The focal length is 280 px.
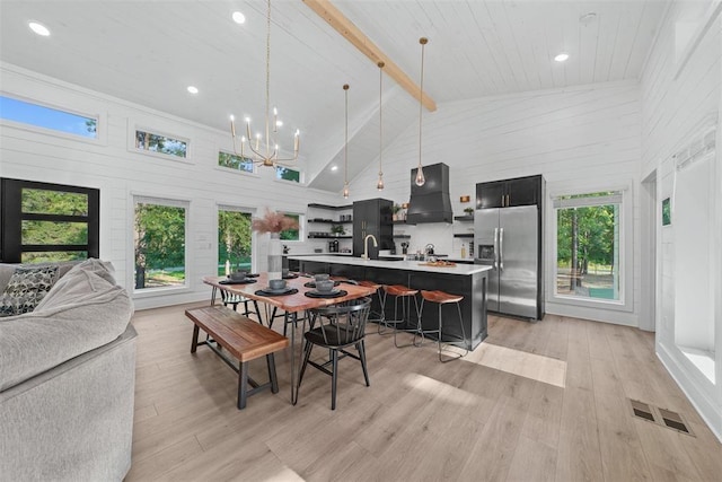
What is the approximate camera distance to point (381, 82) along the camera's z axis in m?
5.27

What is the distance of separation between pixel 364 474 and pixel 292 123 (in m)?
6.10

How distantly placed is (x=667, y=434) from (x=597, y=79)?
4788 mm

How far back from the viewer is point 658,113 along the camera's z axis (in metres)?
3.24

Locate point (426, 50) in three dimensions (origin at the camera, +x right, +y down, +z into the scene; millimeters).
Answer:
(989, -2856, 4168)

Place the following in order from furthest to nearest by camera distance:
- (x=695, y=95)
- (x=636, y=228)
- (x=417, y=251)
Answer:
(x=417, y=251) → (x=636, y=228) → (x=695, y=95)

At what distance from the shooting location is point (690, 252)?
2504 mm

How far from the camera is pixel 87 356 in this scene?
1.13 metres

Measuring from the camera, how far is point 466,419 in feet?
6.42

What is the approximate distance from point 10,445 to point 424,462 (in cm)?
174

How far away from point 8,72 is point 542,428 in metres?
7.14

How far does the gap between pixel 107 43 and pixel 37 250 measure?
3.04 m

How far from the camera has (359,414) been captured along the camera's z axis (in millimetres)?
2006

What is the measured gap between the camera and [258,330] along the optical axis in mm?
2402

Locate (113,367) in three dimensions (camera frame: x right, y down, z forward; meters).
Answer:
(-1.10, 0.56, 1.24)

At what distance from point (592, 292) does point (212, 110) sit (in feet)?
24.3

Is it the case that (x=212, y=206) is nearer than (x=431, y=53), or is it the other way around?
(x=431, y=53)

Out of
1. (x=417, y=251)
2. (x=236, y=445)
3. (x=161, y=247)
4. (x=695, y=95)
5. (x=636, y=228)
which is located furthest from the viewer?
(x=417, y=251)

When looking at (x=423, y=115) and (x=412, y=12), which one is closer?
(x=412, y=12)

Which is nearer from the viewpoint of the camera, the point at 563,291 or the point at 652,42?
the point at 652,42

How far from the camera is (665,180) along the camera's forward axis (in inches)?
114

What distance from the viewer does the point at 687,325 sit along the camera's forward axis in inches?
100

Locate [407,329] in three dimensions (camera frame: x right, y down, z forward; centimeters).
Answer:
(63, 119, 375)
